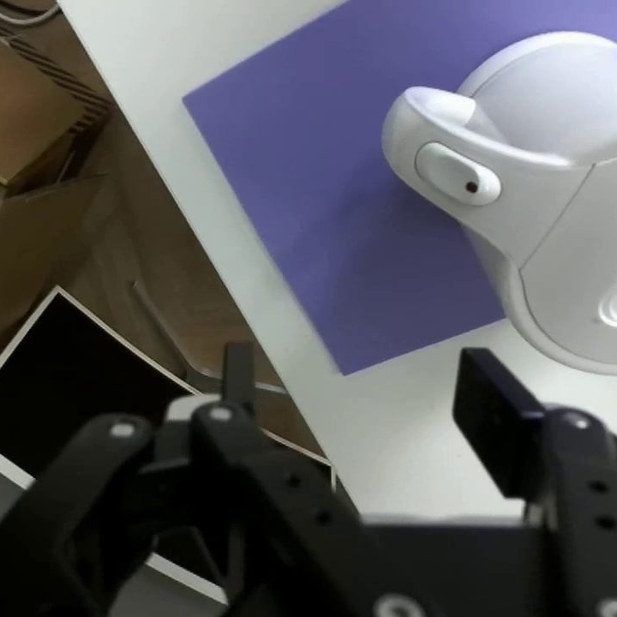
Operator: Give me the depth of the flat black panel. (Unit: inches) Round it.
Robot: Around 44in
Operator: How far apart, point to point, are the brown cardboard box at pixel (x=9, y=284) and the oval white button at pixel (x=452, y=175) in inches? Round it.
Robot: Around 34in
Operator: How far into the scene is the oval white button, counting from the camera in inches? Round it.
Robot: Around 10in
